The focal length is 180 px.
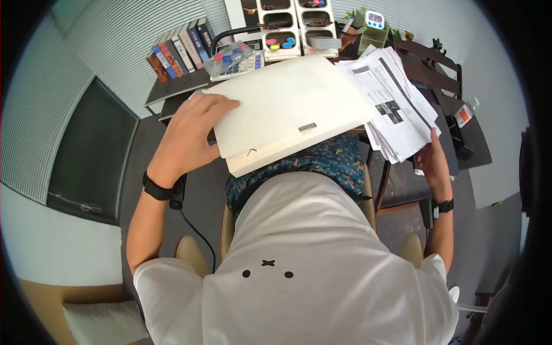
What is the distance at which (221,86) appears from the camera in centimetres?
37.8

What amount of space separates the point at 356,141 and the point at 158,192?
619mm

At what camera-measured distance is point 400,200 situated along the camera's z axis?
0.955 metres

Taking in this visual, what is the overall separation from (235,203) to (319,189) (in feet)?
0.882

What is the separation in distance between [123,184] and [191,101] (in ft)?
5.844

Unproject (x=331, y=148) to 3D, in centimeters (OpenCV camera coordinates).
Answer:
(22.3, -8.1, 55.4)

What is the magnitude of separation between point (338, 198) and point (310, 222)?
8.7cm

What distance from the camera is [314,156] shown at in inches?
21.09

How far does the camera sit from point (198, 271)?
0.303 m

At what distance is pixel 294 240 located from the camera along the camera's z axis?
25.5cm

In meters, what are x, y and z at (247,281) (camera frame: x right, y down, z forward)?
(-0.023, 0.144, 0.201)

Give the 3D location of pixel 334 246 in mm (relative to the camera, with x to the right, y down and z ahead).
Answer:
(103, 108, 228)

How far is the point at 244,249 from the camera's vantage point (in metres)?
0.259

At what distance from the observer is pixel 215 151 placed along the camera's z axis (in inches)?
11.22

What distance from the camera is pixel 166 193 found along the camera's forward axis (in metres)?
0.266

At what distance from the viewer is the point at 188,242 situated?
0.335 meters

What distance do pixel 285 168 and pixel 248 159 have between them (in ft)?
0.628
